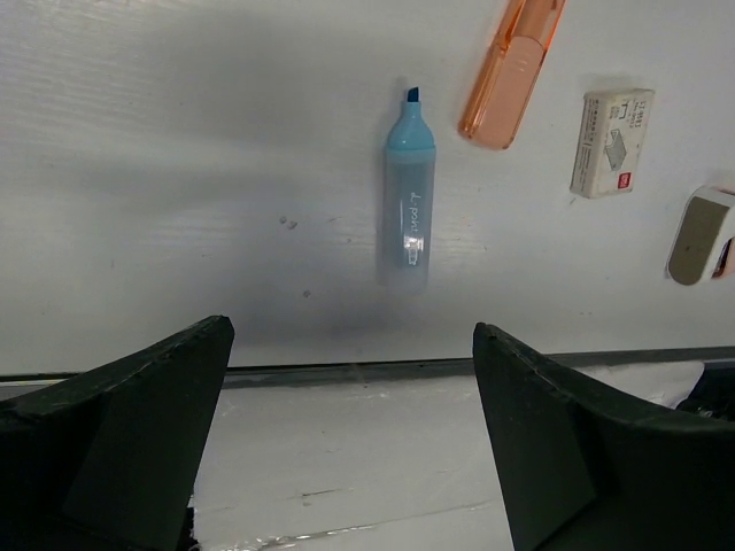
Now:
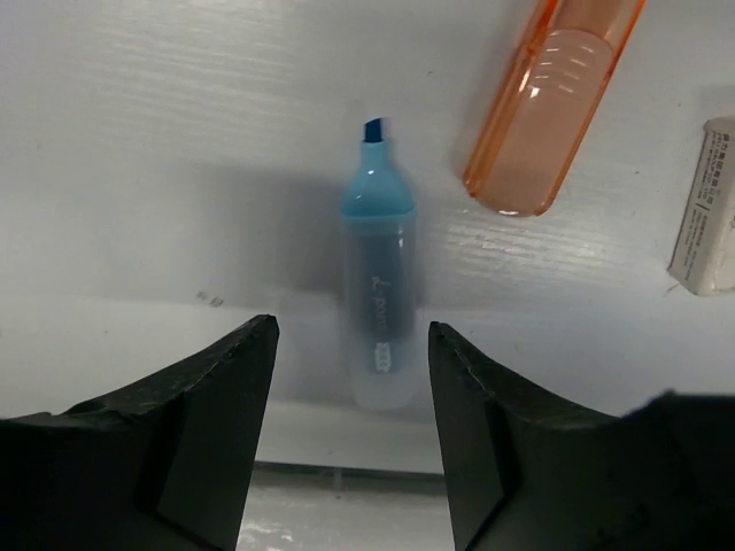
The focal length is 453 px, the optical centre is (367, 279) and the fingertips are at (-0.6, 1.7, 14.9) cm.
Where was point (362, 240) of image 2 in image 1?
[404, 167]
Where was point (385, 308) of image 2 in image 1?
[417, 215]
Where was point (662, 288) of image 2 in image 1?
[567, 201]
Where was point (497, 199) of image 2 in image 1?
[484, 138]
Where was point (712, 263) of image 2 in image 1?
[596, 176]
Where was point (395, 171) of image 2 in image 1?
[424, 121]
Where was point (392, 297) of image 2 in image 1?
[420, 207]
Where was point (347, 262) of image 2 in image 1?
[391, 185]
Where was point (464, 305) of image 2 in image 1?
[456, 217]
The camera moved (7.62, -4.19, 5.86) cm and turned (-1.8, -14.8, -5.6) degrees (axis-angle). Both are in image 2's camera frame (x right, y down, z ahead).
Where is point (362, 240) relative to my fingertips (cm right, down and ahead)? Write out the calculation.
Match in image 1: (404, 167)
Lens distortion: small
Corrected for the turn = (404, 167) rotated by (1.8, 14.8, 5.6) degrees = (540, 155)
Parallax in x = 540 - 362 = 178 px
Pixels from centre = 540 - 367 = 173 px
Depth = (focal length · move right - pixels from centre · move ahead) / parallax = (453 · 7.62 - 173 · 5.86) / 178 = (3451.86 - 1013.78) / 178 = 2438.08 / 178 = 13.7 cm
Right of the camera = (x - centre x) · depth / focal length = (362 - 367) · 13.7 / 453 = -0.2 cm
Down from the camera = (y - centre y) · depth / focal length = (240 - 279) · 13.7 / 453 = -1.2 cm
From the fingertips = (right, down, depth) - fingertips = (-0.2, -1.2, 13.7) - (-0.6, 1.7, 14.9) = (0.4, -2.9, -1.2) cm
Between the fingers? no
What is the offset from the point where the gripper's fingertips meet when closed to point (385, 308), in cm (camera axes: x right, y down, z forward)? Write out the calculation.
Match in image 1: (417, 215)
Lens distortion: small
Corrected for the turn = (417, 215) rotated by (1.8, 14.8, 5.6) degrees = (550, 207)
Parallax in x = 550 - 385 = 165 px
Pixels from centre = 550 - 367 = 183 px
Depth = (focal length · move right - pixels from centre · move ahead) / parallax = (453 · 7.62 - 183 · 5.86) / 165 = (3451.86 - 1072.38) / 165 = 2379.48 / 165 = 14.4 cm
Right of the camera = (x - centre x) · depth / focal length = (385 - 367) · 14.4 / 453 = 0.6 cm
Down from the camera = (y - centre y) · depth / focal length = (308 - 279) · 14.4 / 453 = 0.9 cm
From the fingertips = (right, down, depth) - fingertips = (0.6, 0.9, 14.4) - (-0.6, 1.7, 14.9) = (1.2, -0.8, -0.5) cm
Between the fingers? yes
